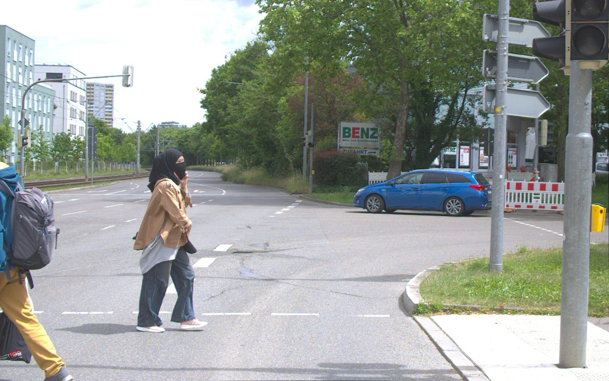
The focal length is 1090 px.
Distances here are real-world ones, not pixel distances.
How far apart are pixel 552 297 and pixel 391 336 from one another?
9.10 feet

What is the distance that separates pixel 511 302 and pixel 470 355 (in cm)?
282

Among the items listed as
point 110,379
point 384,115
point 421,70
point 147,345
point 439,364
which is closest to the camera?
point 110,379

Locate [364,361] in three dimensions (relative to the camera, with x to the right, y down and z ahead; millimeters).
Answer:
(497, 1399, 8748)

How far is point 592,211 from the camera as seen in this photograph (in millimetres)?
36358

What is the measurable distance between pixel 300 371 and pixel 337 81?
140ft

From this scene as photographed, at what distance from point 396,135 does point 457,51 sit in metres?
11.7

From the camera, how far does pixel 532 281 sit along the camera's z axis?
43.4 ft

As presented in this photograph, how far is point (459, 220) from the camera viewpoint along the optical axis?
3092cm

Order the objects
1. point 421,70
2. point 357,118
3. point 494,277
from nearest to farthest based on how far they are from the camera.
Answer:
point 494,277, point 421,70, point 357,118

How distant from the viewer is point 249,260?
56.5ft

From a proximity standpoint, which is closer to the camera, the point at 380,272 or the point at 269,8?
the point at 380,272

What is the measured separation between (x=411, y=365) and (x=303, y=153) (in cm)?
5051

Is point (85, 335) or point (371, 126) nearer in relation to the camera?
point (85, 335)

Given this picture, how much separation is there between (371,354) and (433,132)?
4525 centimetres

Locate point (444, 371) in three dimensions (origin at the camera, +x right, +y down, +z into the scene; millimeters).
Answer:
(1075, 1392, 8234)

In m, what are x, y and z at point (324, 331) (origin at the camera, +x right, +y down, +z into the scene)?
(0.20, 1.35, 10.19)

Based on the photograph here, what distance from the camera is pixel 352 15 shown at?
43503 millimetres

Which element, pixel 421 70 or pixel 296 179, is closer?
pixel 421 70

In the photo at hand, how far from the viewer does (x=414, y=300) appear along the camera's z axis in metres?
11.6

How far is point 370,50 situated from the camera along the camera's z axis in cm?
5099

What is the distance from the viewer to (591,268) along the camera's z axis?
15090mm

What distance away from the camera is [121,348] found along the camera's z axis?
9.25m
